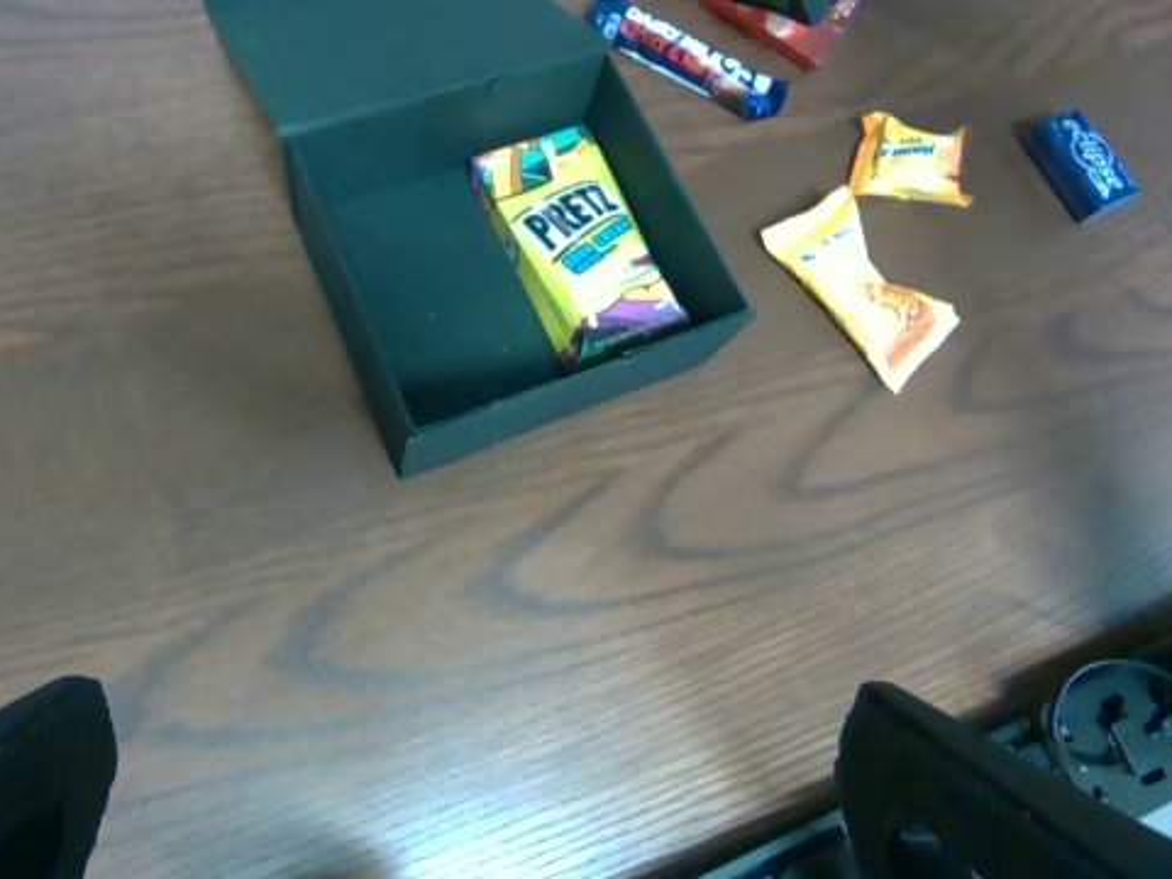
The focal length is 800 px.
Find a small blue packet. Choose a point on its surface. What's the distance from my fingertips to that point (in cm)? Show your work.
Where the fingertips would meet: at (462, 720), depth ≈ 9.5 cm
Small blue packet: at (1085, 172), depth ≈ 54.7 cm
Ahead = object depth − fingertip depth = 54.7 − 9.5 = 45.2 cm
Right of the fingertips ≈ 43.0 cm
Down from the fingertips ≈ -22.1 cm
Distance = √(ahead² + right² + down²) = √(45.2² + 43.0² + (-22.1)²) = 66.2 cm
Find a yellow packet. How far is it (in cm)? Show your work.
Position in the image: (894, 321)
Edges: (804, 215), (927, 354)
Apparent span = √((927 − 804)² + (354 − 215)²) = 186 px
Real span ≈ 11.8 cm
Depth = focal length × real span ÷ apparent span = 800 × 11.8 ÷ 186 = 50.8 cm
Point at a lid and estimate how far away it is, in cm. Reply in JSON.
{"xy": [335, 57], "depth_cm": 45.3}
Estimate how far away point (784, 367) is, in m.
0.50
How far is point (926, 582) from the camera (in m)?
0.47
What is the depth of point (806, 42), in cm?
55.1
